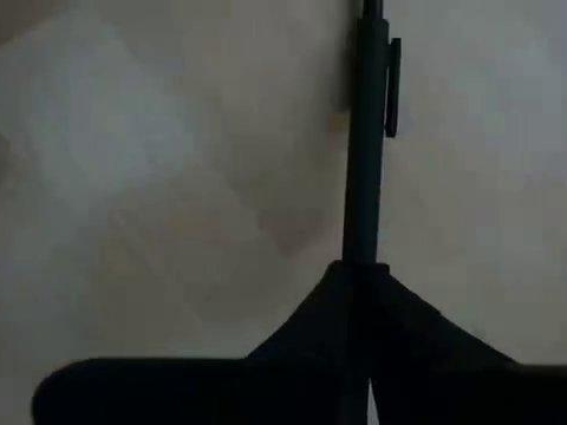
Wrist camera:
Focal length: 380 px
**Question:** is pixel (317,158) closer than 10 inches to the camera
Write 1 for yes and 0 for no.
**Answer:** 1

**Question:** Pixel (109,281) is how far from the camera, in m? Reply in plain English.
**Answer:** The camera is separated from pixel (109,281) by 0.124 meters.

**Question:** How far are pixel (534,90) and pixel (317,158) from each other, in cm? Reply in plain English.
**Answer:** From pixel (534,90) to pixel (317,158) it is 9.3 centimeters.

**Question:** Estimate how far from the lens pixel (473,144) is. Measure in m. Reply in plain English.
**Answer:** Seen from the camera, pixel (473,144) lies at a depth of 0.140 meters.

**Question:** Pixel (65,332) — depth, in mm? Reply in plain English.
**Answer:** From the lens, pixel (65,332) is about 123 millimeters away.

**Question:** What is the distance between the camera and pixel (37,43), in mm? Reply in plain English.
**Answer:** Pixel (37,43) appears at a camera distance of 117 millimeters.

